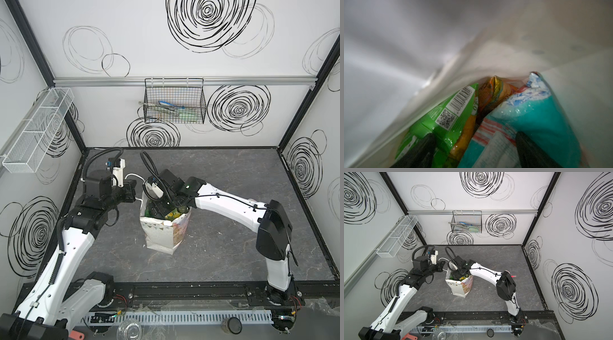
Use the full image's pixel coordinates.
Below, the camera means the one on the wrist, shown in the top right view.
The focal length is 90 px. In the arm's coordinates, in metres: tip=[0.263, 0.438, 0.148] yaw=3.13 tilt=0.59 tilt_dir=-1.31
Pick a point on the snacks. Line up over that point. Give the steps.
Snacks: at (495, 90)
Going straight down, the gripper lands at: (474, 136)
Error right in the picture: about 0.022 m
Error up in the picture: about 0.044 m
Picture right, in the arm's axes = (cos(yaw), sin(yaw)) = (cos(3.13), sin(3.13)) = (-1.000, 0.012)
Picture up, in the arm's axes = (-sin(yaw), cos(yaw)) = (-0.012, -1.000)
Move = error right * picture right + error up * picture up = 0.022 * (-1.000, 0.012) + 0.044 * (-0.012, -1.000) = (-0.023, -0.044) m
New position = tip + move = (0.263, 0.438) + (-0.023, -0.044) = (0.240, 0.394) m
Length of the move = sqrt((-0.023)^2 + (-0.044)^2) = 0.050 m
Lined up before moving (within 0.02 m)? 0.050 >= 0.02, so no
